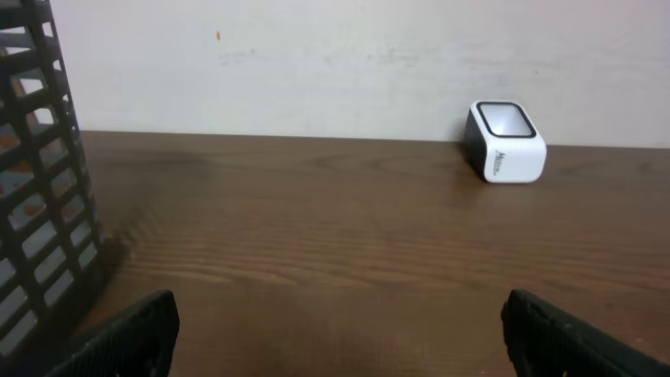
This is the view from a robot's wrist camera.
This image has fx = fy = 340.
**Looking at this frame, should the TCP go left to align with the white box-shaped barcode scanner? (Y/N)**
N

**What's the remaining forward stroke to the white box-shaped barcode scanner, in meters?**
0.375 m

